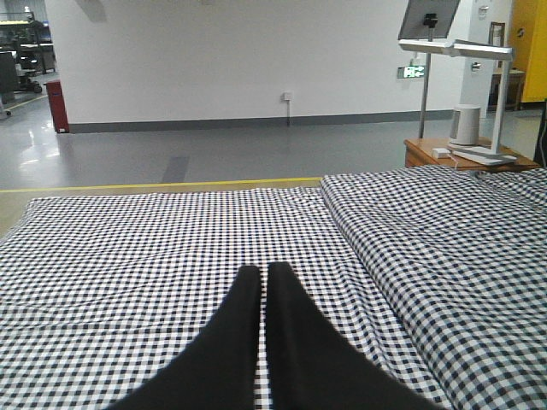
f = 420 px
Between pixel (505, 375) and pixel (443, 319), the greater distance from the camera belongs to pixel (443, 319).
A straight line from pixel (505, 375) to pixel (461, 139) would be 153 centimeters long.
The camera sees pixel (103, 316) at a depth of 86 centimeters.
